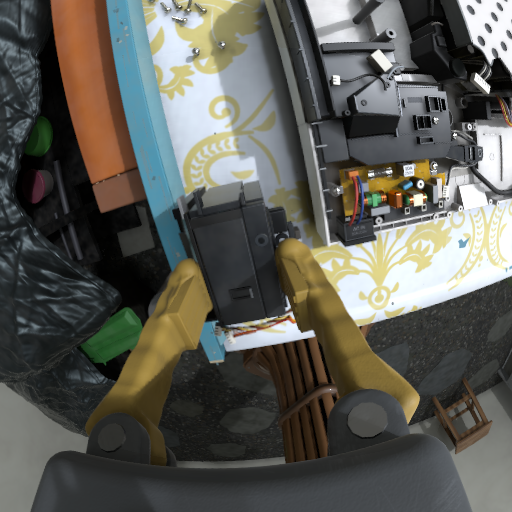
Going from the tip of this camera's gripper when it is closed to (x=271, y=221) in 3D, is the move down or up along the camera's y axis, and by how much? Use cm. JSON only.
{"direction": "up", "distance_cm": 2.6}

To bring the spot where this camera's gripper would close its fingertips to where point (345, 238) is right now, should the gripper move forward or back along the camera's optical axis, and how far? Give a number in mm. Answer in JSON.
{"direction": "forward", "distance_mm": 55}

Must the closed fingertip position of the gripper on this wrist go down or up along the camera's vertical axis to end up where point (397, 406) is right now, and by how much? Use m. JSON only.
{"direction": "down", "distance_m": 0.024}

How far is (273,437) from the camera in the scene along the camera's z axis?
1.571m

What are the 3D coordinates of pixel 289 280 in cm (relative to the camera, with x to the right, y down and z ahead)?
(1.3, 1.0, 10.4)

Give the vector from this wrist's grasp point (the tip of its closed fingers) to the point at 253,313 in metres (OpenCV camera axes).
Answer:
(0.005, 0.020, 0.002)

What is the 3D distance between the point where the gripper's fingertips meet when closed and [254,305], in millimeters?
17

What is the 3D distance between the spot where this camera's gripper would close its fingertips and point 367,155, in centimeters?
11.3

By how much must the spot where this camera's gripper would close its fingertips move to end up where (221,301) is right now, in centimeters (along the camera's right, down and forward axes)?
(-1.1, 1.4, -0.1)

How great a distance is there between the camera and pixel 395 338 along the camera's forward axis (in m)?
1.196

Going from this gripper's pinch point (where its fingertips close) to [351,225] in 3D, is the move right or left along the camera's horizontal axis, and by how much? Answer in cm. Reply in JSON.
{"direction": "right", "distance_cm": 7.7}

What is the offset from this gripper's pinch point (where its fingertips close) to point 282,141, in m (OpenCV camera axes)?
(0.027, -0.099, 0.058)

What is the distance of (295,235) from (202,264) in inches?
2.09

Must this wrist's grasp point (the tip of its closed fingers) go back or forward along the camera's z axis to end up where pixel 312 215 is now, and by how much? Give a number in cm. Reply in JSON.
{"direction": "forward", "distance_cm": 8.3}

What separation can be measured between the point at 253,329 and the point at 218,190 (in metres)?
0.084

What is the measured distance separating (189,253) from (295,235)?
58 millimetres

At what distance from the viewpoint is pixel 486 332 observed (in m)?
1.241

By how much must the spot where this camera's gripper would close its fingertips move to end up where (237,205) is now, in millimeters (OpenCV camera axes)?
(-1, -32, -19)

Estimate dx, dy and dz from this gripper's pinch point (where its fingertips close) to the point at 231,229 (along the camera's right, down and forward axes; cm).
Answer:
(-0.4, -2.2, -1.7)

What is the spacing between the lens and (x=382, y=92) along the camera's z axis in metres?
0.120
